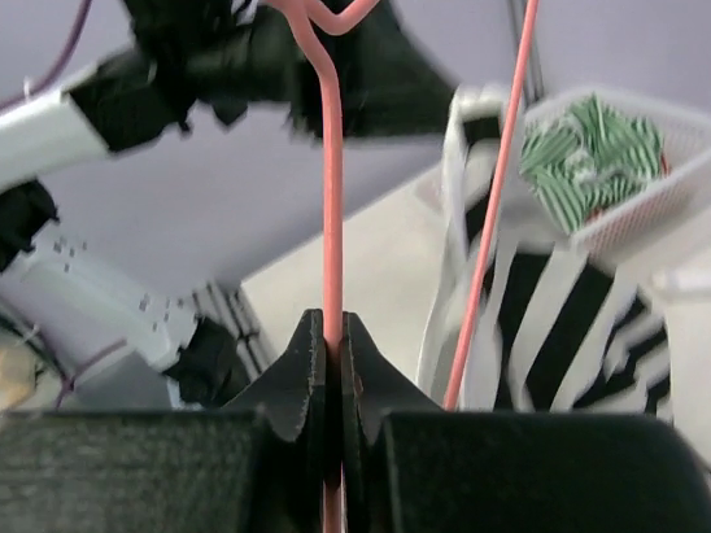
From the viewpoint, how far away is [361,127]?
0.292m

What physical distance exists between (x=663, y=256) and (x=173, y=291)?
756 mm

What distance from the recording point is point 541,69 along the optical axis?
0.986 metres

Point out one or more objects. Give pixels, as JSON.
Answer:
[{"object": "pink hanger", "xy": [331, 174]}]

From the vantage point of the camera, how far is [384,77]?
0.901 feet

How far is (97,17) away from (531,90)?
787 mm

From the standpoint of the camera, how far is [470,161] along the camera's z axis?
0.847 ft

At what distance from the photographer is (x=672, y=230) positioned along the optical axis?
660 mm

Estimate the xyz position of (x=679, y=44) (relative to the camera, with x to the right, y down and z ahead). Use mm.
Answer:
(453, -311, 712)

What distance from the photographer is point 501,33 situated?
0.944 meters

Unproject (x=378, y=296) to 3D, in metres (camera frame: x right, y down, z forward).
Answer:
(0.033, 0.044, 0.753)

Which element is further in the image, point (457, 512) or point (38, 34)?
point (38, 34)

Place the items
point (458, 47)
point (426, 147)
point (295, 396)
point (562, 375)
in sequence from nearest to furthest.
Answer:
point (295, 396) < point (562, 375) < point (458, 47) < point (426, 147)

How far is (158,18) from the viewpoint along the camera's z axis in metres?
0.309

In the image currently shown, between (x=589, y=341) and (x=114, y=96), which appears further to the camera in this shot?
(x=114, y=96)

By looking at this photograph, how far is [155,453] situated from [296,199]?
90.2 centimetres

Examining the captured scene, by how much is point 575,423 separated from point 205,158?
0.839 m

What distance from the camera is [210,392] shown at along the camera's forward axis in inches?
23.56
